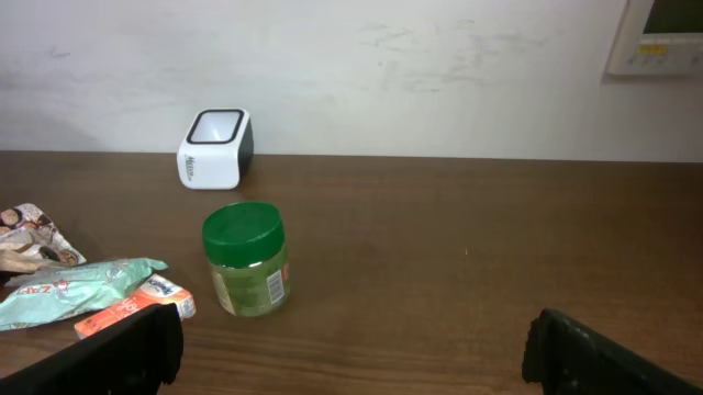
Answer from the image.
Prompt: After a quarter turn to the left, which edge would the jar located at (243, 228) be closer to, the top or bottom?
Response: bottom

Prompt: Suppose someone pokes the jar located at (243, 228) so it slides left in the picture; does it go toward the centre or away from the centre of the frame?
Response: away from the centre

